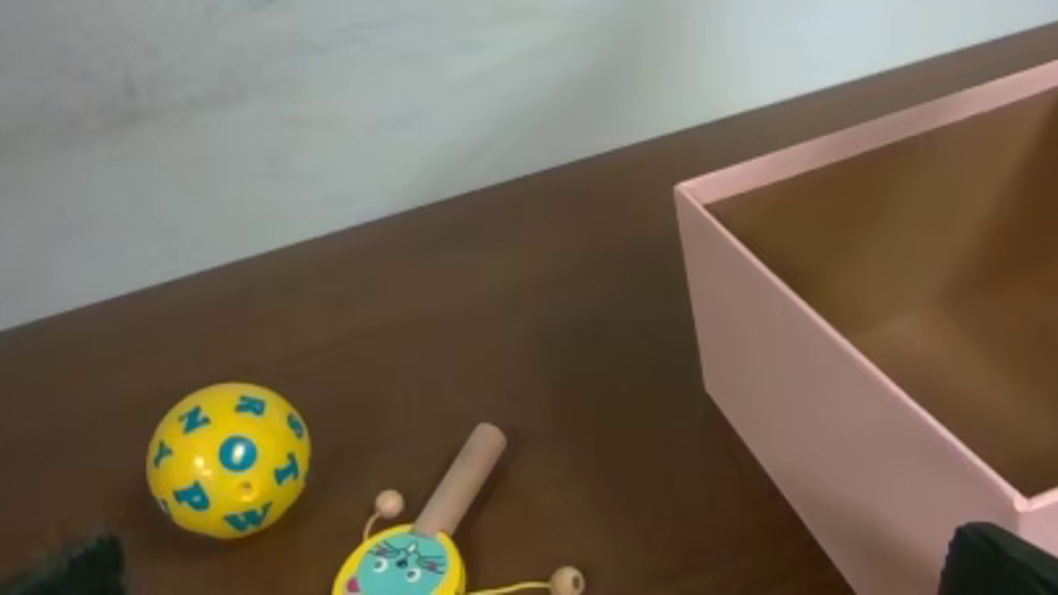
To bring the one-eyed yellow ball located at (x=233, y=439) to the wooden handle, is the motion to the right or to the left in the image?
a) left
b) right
b
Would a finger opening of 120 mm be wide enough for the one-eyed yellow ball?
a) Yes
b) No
a
